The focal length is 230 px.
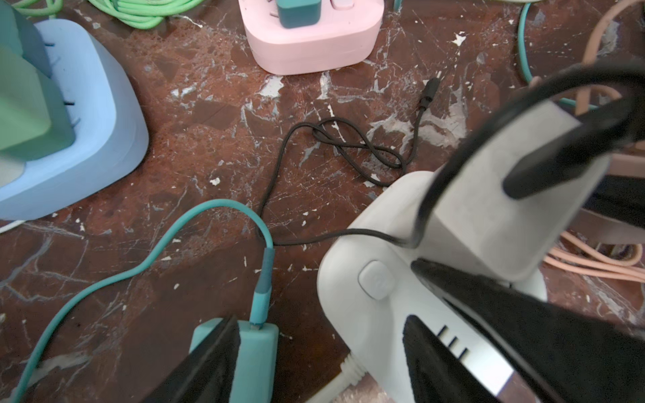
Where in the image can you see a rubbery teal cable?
(139, 269)

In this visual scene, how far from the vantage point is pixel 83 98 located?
0.416 feet

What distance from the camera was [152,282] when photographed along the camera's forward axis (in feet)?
0.45

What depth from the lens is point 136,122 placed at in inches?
5.62

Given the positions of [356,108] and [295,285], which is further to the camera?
[356,108]

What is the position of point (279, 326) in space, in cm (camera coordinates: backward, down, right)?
(-13.4, 7.0, -2.5)

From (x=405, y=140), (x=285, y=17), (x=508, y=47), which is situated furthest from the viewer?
(x=508, y=47)

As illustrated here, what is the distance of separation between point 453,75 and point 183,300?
0.24 metres

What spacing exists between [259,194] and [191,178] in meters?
0.05

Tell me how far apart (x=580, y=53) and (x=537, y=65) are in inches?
1.61

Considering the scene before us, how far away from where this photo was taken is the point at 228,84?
0.558ft

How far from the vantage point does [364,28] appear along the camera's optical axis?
14.9cm

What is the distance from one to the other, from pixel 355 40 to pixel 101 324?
0.750ft

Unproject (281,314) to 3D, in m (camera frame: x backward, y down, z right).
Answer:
(-0.136, 0.064, -0.024)

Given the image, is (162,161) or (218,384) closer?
(218,384)

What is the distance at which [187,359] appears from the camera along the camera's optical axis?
7.0cm

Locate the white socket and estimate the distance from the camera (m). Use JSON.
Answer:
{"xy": [366, 314], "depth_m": 0.109}

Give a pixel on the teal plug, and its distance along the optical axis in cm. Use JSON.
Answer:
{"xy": [256, 356], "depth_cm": 10.8}

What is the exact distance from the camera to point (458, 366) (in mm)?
66

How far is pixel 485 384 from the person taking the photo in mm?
104
